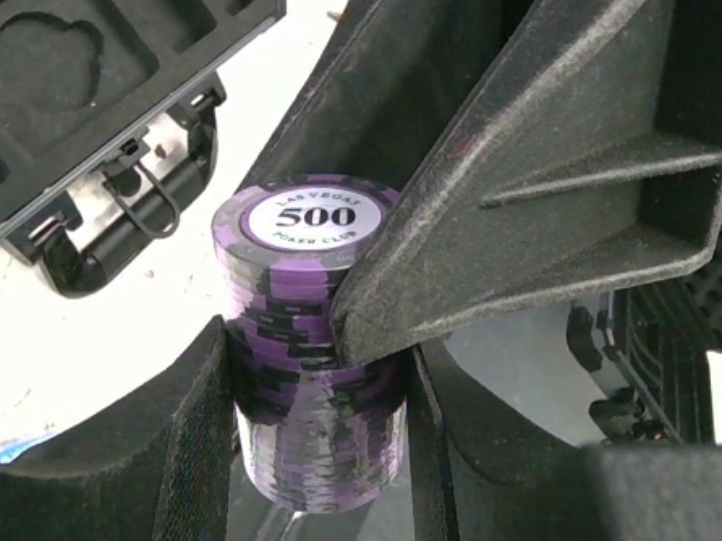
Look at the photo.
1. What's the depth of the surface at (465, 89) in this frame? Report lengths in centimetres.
About 16.1 centimetres.
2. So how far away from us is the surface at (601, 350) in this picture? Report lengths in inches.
About 25.4 inches.
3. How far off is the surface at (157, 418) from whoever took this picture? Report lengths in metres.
About 0.087 metres.
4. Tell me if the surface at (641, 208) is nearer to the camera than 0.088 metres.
No.
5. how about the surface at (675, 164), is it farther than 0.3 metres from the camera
No.
